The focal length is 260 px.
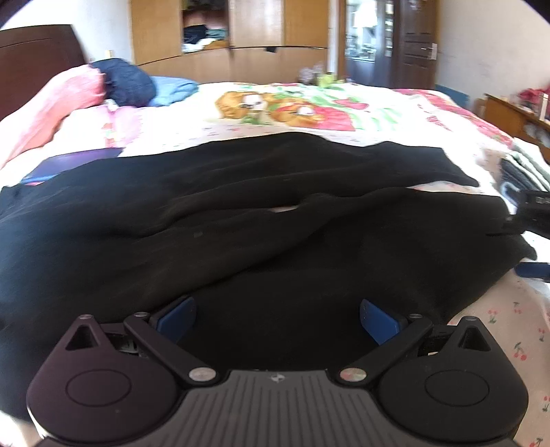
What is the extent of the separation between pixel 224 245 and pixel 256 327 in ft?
0.224

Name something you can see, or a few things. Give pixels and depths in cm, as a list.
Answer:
- cartoon bear cover (275, 106): 58.4 cm
- wooden wardrobe (240, 31): 157.9 cm

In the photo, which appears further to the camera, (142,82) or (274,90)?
(274,90)

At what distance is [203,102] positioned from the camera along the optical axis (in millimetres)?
659

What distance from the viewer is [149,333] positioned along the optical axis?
0.075 metres

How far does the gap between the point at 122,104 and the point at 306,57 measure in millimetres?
1742

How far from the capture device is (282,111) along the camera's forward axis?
562mm

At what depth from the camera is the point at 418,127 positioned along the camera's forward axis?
526 mm

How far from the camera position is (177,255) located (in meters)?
0.180

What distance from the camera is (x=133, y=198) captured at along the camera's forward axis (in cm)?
26.0

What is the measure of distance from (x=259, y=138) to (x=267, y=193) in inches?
5.79

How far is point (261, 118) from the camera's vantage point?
0.559 meters

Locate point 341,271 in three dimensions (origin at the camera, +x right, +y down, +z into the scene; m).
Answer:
(0.044, 0.024, 0.171)

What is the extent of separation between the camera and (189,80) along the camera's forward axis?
0.792 metres

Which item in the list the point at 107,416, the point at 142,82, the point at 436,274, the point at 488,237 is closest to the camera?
the point at 107,416

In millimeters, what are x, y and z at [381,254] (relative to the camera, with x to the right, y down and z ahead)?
(79, 13, 183)

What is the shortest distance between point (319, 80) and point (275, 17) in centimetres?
69.8

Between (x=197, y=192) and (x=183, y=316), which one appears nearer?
(x=183, y=316)
